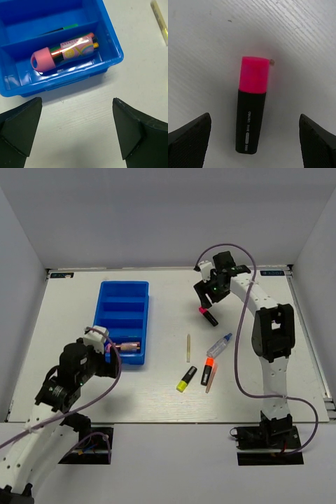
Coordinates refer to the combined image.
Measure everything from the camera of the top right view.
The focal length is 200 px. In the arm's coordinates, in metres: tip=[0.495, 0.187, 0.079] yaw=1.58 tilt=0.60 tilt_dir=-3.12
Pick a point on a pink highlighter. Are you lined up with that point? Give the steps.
Pink highlighter: at (250, 105)
Where the gripper would land if it went straight down: (256, 99)
Offset right in the image: about -0.005 m
Offset up in the image: about -0.006 m
Image right, in the arm's axes = (cos(yaw), sin(yaw)) = (cos(1.58), sin(1.58)) = (-0.009, 1.000)
Image up, in the arm's axes = (-sin(yaw), cos(yaw)) = (-1.000, -0.009)
Move = offset right * image right + offset up * image up = -0.005 * (-0.009, 1.000) + (-0.006) * (-1.000, -0.009) = (0.006, -0.005) m
Target = tip + move = (0.495, 0.187) + (0.006, -0.005) = (0.501, 0.182) m
Length of the move = sqrt(0.006^2 + (-0.005)^2) = 0.008 m
Lined up (within 0.02 m)? 0.008 < 0.02, so yes
